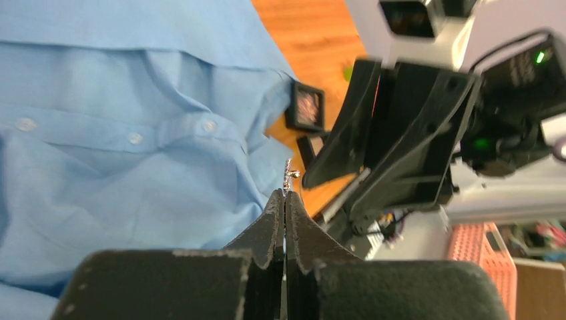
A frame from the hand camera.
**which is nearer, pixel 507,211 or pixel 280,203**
Pixel 280,203

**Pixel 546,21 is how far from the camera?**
About 52.8 centimetres

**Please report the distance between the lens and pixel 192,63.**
About 31.1 centimetres

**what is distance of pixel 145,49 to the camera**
About 27.7 centimetres

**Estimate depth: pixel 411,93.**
About 22.5 centimetres

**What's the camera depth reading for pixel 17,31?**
About 22.9 centimetres

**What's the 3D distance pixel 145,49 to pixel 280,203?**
About 24.2 centimetres

